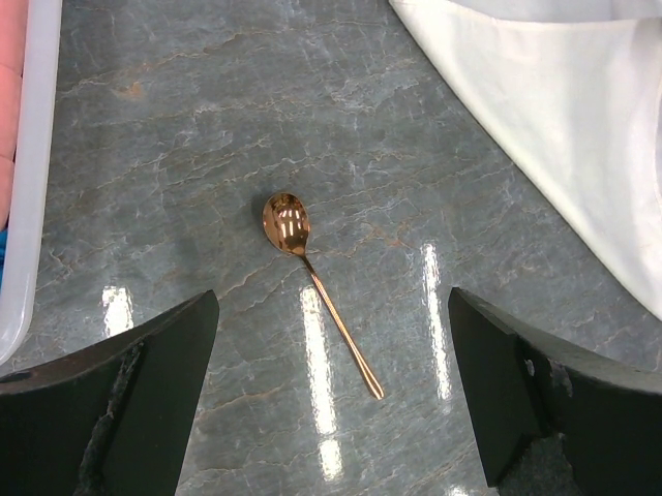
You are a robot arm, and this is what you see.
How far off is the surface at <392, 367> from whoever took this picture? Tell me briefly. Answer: About 0.387 m.
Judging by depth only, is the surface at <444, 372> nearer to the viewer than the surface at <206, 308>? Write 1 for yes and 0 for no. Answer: 0
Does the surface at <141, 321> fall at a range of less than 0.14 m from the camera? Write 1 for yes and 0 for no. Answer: 0
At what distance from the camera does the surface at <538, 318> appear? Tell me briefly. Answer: 0.455 m, roughly.
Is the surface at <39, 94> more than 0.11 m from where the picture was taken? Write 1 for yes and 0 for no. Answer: 1
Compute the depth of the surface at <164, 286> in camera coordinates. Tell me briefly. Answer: About 0.317 m.
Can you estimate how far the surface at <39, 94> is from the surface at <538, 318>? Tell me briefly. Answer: ~0.481 m
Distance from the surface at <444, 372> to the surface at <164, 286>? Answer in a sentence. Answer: My estimate is 0.276 m.
